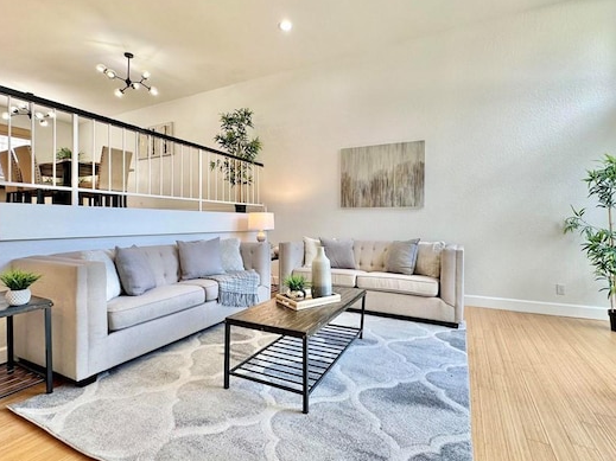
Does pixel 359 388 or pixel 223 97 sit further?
pixel 223 97

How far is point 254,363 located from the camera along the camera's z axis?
91.6 inches

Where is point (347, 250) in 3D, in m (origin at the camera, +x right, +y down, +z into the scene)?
(0.51, 0.25, 4.07)

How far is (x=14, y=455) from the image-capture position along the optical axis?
4.83 feet

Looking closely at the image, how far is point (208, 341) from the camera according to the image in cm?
276

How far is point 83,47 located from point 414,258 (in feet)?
18.0

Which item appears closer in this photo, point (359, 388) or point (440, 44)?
point (359, 388)

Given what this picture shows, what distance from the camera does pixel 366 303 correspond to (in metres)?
3.62

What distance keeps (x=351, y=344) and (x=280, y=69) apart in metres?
4.47

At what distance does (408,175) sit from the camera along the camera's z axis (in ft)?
14.2

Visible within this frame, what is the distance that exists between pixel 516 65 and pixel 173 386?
481 centimetres

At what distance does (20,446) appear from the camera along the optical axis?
153 centimetres

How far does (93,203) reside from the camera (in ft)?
15.9

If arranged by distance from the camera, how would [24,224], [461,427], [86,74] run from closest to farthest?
1. [461,427]
2. [24,224]
3. [86,74]

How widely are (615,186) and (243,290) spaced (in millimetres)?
3869

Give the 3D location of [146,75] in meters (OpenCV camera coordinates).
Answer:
(-2.60, -2.51, 5.09)

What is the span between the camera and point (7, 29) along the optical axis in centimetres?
413

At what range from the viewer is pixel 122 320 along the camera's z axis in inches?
86.2

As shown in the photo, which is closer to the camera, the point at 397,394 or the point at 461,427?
the point at 461,427

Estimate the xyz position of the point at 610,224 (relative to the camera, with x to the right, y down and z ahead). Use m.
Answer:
(3.12, -0.06, 3.23)

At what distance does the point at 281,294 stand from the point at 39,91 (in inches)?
272

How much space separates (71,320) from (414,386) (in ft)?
7.10

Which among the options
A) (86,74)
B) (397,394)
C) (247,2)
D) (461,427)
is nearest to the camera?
(461,427)
